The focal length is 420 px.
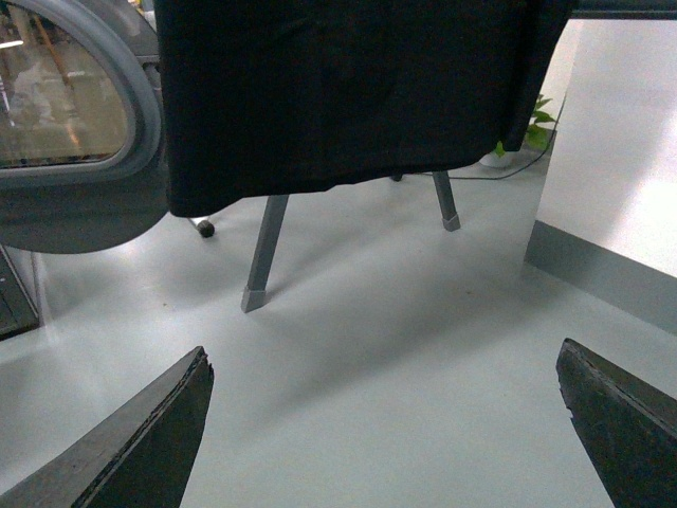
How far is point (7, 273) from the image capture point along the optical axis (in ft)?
3.184

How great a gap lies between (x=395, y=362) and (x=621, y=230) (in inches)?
22.37

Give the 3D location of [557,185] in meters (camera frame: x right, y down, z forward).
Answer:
(0.508, -0.170, 0.972)

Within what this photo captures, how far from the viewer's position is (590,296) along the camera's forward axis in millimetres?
944

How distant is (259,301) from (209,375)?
2.788ft

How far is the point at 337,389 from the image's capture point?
771mm

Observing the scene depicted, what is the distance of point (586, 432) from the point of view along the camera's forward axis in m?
0.089

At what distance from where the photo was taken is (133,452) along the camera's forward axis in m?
0.069

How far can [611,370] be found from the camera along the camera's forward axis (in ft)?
0.281

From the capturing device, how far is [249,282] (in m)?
0.923

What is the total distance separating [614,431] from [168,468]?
87mm

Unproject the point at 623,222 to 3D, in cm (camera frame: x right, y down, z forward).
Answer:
(60.5, -7.7, 88.8)

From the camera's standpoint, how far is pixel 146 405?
0.077 metres

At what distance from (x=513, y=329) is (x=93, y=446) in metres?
0.900

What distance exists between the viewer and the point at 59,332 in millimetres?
900

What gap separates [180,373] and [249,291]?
850mm

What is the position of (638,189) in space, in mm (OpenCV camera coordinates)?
(609, -140, 849)
